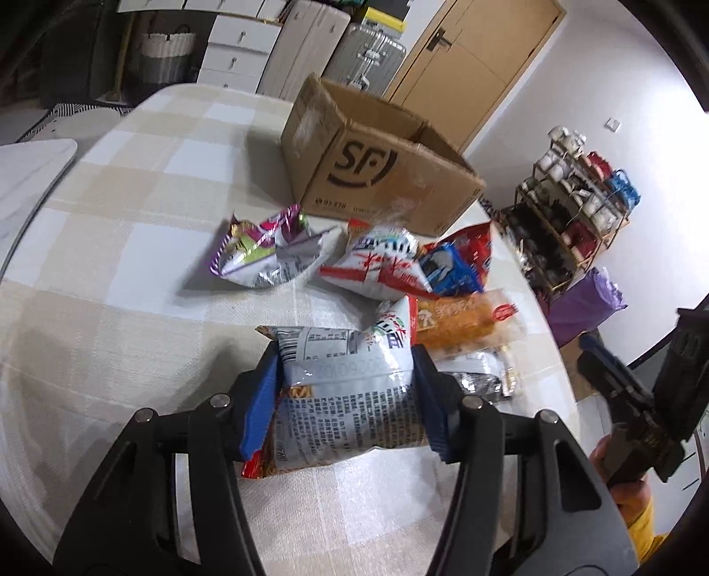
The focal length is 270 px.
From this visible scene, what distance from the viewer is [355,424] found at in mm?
88

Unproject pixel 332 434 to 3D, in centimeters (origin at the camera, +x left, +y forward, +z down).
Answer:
(0.6, 8.7, 5.6)

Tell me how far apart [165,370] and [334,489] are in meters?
0.146

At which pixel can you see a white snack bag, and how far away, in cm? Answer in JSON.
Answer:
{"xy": [345, 399], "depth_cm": 9.1}

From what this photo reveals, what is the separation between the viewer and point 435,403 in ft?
0.250

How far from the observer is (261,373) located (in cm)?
8.9

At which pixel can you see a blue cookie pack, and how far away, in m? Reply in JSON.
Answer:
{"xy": [448, 266], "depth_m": 0.256}

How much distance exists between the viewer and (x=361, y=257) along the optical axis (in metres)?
0.235

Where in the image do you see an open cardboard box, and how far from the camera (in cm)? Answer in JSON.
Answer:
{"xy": [377, 169], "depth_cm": 29.2}

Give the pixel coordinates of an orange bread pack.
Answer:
(465, 324)

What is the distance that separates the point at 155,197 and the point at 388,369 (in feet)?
0.917

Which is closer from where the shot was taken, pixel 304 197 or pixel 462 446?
pixel 462 446

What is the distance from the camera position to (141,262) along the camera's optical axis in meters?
0.182

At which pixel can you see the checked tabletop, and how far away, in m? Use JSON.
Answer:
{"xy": [132, 200], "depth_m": 0.207}

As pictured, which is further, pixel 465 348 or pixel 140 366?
pixel 465 348

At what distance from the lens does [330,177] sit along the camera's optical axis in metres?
0.287

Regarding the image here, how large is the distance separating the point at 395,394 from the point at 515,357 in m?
0.361

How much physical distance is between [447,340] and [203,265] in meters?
0.214

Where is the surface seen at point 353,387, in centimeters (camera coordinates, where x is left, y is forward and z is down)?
(-0.2, 9.2, 3.9)

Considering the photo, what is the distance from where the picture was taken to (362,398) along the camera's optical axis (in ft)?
0.298

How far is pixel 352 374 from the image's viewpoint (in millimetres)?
95

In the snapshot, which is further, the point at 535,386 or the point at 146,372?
the point at 535,386
